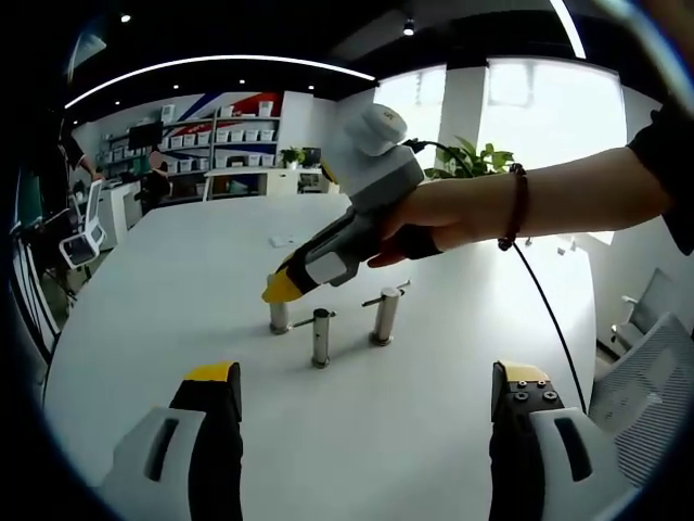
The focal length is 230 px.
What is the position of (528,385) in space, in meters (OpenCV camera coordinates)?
(0.072, 0.052, 0.069)

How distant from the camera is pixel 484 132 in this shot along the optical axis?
2.171 m

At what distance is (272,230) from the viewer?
0.533 m

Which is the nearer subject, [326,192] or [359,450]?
[359,450]

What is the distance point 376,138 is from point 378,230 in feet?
0.235

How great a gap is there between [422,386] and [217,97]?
576.3 centimetres

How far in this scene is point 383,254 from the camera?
0.227 meters

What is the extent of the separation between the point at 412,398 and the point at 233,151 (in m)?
5.197

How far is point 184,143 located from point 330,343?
5251 millimetres

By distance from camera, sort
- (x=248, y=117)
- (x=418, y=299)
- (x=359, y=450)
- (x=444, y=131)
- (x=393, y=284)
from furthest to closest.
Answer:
1. (x=248, y=117)
2. (x=444, y=131)
3. (x=393, y=284)
4. (x=418, y=299)
5. (x=359, y=450)

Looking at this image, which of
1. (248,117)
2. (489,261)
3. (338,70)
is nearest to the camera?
(489,261)

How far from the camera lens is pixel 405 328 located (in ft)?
0.903

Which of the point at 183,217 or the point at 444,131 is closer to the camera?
the point at 183,217

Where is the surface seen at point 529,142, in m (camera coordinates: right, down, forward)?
(1.828, -1.314, 1.726)

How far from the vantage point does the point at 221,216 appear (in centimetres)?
61.0

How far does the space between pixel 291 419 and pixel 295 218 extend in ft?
1.892

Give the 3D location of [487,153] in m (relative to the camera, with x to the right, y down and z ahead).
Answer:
(0.481, -0.420, 0.705)

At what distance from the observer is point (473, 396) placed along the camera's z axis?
0.181 meters

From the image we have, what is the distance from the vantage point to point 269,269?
0.361 m

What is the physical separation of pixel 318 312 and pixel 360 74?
15.187ft

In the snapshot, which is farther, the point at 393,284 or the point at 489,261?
the point at 489,261

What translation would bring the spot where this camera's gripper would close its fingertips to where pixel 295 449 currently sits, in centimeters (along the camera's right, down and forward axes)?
(-5.2, 7.8, 0.8)

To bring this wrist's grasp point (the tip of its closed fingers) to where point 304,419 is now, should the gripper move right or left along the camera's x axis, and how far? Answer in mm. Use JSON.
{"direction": "left", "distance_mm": 49}

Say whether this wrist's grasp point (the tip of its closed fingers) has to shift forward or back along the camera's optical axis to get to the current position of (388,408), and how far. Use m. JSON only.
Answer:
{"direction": "forward", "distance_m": 0.054}

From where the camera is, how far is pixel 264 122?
13.104 ft

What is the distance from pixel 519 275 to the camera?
0.487 meters

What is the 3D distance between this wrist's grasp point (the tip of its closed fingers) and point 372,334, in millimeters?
143
